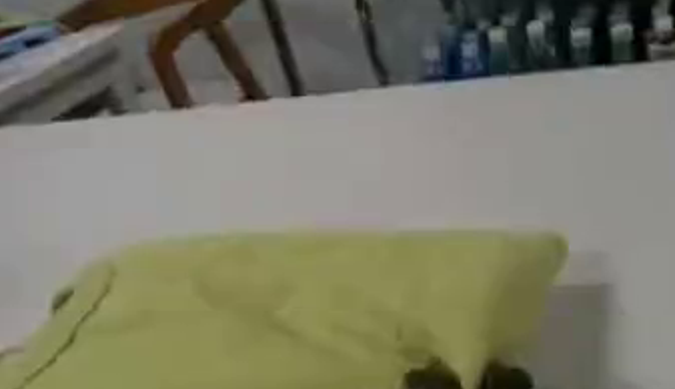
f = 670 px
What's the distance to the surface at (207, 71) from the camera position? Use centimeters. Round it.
~230 centimeters

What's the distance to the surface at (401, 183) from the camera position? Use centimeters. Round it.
~41 centimeters

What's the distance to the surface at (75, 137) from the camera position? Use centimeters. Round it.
~69 centimeters

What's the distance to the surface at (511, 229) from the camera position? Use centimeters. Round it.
~33 centimeters

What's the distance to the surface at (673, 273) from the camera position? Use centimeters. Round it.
~27 centimeters

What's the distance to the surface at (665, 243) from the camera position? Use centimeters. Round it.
~28 centimeters

